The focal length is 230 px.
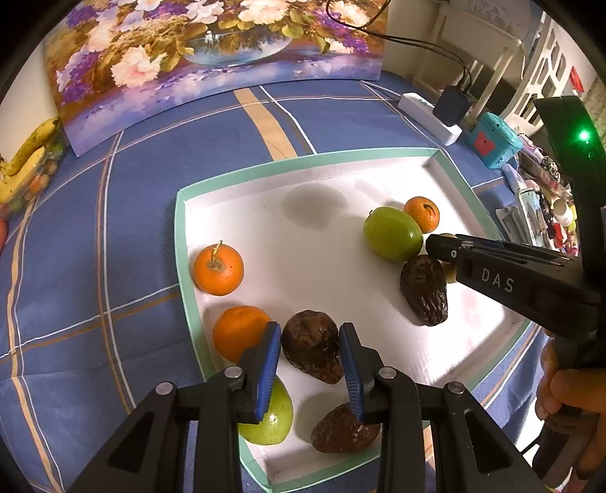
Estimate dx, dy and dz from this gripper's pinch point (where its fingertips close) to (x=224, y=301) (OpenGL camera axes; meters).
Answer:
(-0.059, 0.010, -0.029)

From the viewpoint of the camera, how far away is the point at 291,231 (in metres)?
0.188

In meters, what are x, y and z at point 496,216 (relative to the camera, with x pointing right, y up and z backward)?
(0.270, 0.072, -0.243)

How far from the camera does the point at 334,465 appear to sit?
110 mm

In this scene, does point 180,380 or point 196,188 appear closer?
point 180,380

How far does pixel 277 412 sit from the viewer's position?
0.110 meters

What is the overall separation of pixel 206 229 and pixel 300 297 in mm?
96

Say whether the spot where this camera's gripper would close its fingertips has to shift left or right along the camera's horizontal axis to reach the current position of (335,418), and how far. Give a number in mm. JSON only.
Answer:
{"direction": "right", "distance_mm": 18}

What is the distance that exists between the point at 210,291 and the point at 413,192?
22.0cm

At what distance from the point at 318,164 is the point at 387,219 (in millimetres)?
84

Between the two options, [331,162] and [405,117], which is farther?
[405,117]

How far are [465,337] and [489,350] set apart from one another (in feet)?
0.131

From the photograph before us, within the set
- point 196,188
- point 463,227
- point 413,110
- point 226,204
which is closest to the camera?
point 196,188

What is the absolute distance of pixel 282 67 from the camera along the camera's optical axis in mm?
276

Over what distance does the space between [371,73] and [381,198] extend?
342 mm

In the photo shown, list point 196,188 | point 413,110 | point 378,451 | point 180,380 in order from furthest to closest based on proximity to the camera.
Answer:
point 413,110 > point 196,188 > point 180,380 > point 378,451

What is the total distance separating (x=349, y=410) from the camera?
12.1cm

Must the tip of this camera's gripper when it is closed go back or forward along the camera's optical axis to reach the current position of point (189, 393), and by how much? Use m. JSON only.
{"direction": "back", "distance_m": 0.064}

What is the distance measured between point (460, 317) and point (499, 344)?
2.60 inches

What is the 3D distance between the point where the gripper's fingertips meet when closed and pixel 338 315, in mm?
42

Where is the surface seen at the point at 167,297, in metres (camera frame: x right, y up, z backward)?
(-0.108, -0.024, -0.157)

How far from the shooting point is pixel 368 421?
0.204 feet

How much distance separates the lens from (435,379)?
0.154 metres

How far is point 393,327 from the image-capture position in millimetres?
167

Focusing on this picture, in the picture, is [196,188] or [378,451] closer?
[378,451]

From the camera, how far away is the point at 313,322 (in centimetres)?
11.9

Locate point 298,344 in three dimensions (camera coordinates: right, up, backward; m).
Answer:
(-0.004, -0.039, -0.113)
